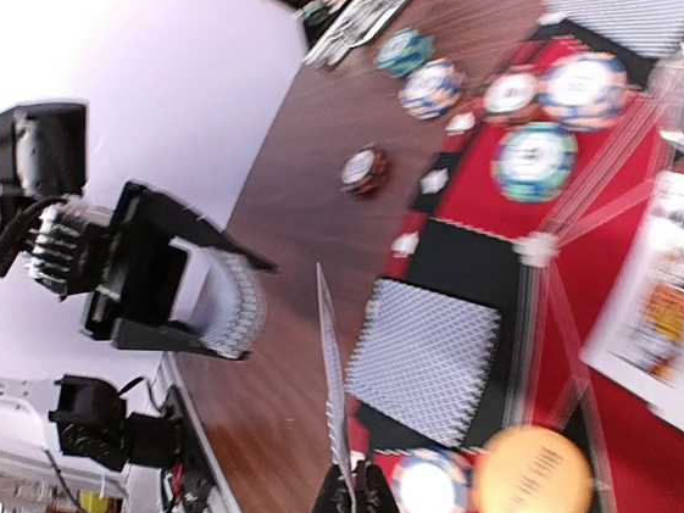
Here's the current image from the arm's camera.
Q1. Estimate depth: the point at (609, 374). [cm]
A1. 12.7 centimetres

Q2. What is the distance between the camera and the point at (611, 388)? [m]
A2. 0.125 metres

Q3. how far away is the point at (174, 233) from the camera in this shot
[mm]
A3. 224 millimetres

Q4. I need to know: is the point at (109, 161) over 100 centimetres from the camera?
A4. no

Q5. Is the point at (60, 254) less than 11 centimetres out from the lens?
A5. no

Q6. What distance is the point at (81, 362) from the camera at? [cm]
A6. 55.9 centimetres

